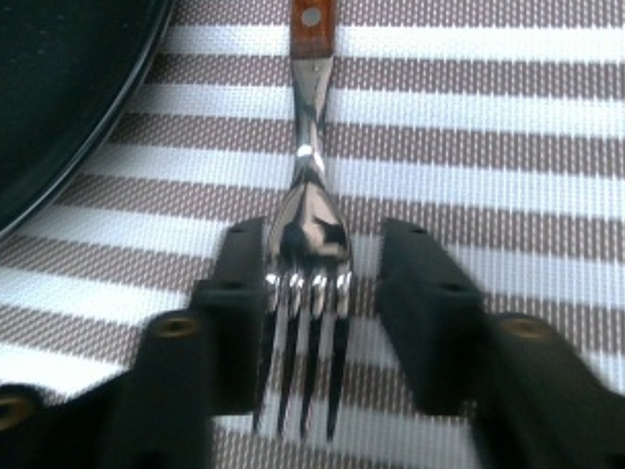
What distance separates pixel (x=21, y=192) from the camera, in meters? Just the number.
Answer:
0.117
Now determine: pixel (x=428, y=249) or pixel (x=605, y=295), which is farther from the camera?
Answer:
pixel (x=605, y=295)
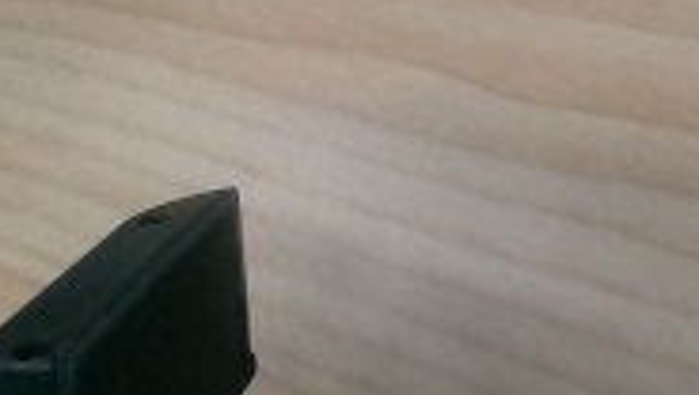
What distance separates pixel (x=58, y=339) from the camera, in meters? Just the number.
Answer:
0.069
Now determine: pixel (x=267, y=9) or pixel (x=632, y=260), which is farther from the camera?
Answer:
pixel (x=267, y=9)
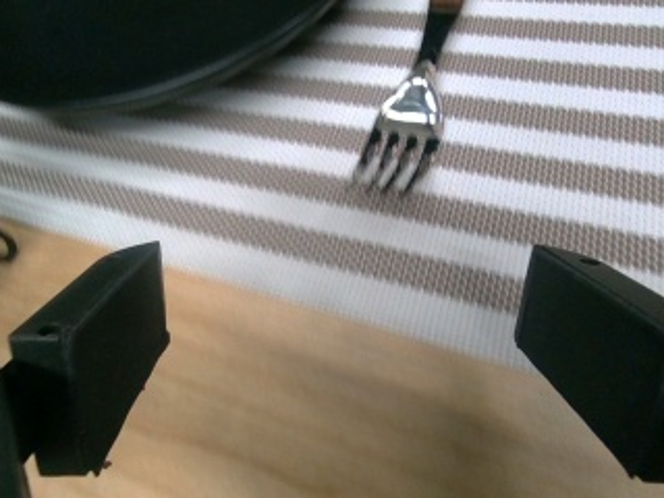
What distance separates pixel (x=297, y=212) from the camera, in meters? Just the number.
Answer:
0.154
Now determine: pixel (x=403, y=405) or pixel (x=179, y=21), which is farther from the camera?
Answer:
pixel (x=179, y=21)
